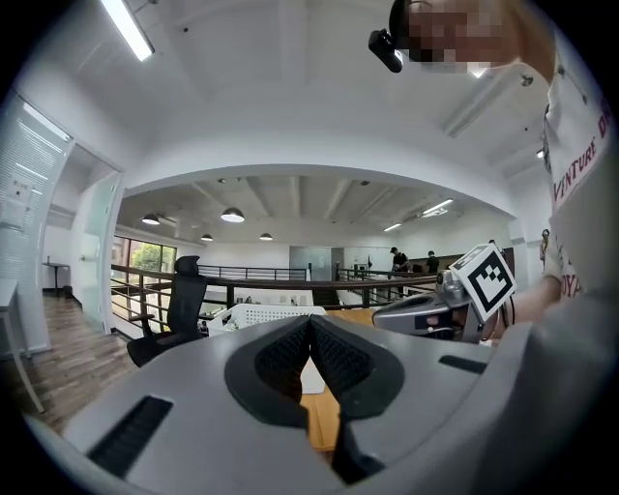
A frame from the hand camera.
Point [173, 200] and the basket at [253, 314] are 6.38 m apart.
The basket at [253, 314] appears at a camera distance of 0.54 m.
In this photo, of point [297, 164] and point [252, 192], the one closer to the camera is point [297, 164].
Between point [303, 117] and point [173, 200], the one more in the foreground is point [303, 117].
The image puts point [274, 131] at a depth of 1.42 m.
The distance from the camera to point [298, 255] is 6.56 m.
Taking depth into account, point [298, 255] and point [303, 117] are 5.50 m apart.
